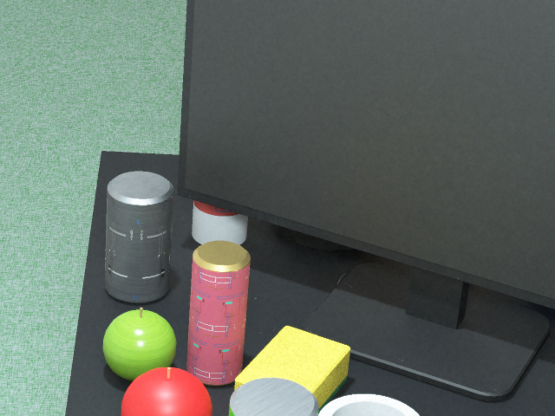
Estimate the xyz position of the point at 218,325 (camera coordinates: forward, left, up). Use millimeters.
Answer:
(1564, 54, -108)

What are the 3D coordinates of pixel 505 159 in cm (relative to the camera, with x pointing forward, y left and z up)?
(158.4, -21.3, 4.6)

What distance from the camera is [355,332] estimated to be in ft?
5.525

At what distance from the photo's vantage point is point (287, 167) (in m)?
1.696

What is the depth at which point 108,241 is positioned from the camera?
169.7 centimetres

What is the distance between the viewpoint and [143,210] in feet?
5.446

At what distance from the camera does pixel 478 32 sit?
1.542 m

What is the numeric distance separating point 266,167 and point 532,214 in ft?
0.911

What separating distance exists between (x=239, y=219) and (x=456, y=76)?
0.349 m

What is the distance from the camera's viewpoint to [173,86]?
12.510ft

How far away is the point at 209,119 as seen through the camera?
171.3cm

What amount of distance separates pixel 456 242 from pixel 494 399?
0.512 ft

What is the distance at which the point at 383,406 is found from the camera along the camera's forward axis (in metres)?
1.559

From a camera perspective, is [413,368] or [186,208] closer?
[413,368]

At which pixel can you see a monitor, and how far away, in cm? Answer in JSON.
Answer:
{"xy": [391, 165], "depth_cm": 164.2}

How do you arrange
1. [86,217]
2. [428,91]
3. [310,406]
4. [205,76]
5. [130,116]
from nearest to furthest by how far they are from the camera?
1. [310,406]
2. [428,91]
3. [205,76]
4. [86,217]
5. [130,116]

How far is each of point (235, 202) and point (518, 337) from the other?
31.8 cm

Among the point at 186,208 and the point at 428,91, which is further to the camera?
the point at 186,208
